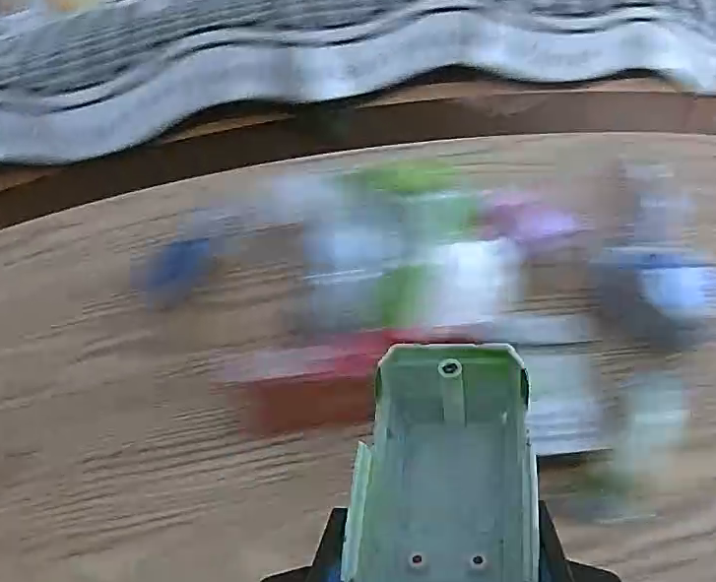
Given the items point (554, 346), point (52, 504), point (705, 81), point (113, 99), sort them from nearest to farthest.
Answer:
point (52, 504), point (554, 346), point (113, 99), point (705, 81)

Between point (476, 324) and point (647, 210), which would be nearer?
point (476, 324)

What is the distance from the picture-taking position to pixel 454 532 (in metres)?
0.099

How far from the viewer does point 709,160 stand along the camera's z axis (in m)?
0.532

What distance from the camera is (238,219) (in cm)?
47.4

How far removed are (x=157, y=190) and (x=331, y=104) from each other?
1.774 feet

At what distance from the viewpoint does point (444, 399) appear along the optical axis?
0.121m

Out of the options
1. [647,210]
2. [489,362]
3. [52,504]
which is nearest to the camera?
[489,362]

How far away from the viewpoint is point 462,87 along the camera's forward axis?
3.381 feet

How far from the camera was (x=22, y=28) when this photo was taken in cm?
117.1

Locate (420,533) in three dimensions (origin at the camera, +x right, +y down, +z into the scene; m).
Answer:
(0.010, 0.042, 0.100)

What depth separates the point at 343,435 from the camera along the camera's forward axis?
0.314 m

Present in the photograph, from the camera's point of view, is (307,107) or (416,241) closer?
(416,241)

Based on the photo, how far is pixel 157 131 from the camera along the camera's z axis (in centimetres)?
96.5

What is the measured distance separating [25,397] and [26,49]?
838mm

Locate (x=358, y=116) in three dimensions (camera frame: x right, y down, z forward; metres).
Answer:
(-0.005, -0.306, 1.034)

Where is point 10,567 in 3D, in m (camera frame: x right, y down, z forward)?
(-0.192, 0.138, 0.260)

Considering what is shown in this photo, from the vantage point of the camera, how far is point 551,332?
342 millimetres

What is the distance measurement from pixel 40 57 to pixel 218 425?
88.0 centimetres

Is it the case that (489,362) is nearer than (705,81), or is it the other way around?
(489,362)

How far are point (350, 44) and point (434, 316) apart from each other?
744 millimetres

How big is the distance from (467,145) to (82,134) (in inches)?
27.75

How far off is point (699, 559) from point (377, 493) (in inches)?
8.86
